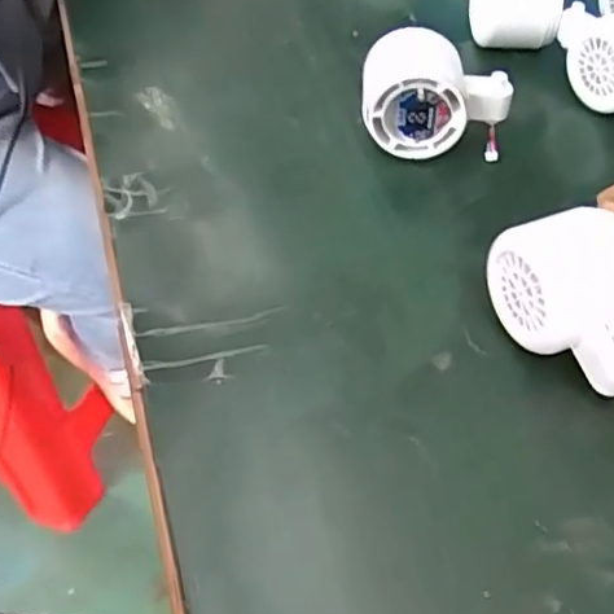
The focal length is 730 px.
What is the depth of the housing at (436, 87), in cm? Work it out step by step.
Edge pixels: (361, 94), (513, 94)
Real span ≈ 8.9 cm
Apparent span = 513 − 361 = 152 px
Distance from the camera = focal length × real span ÷ apparent span = 730 × 8.9 ÷ 152 = 42.7 cm
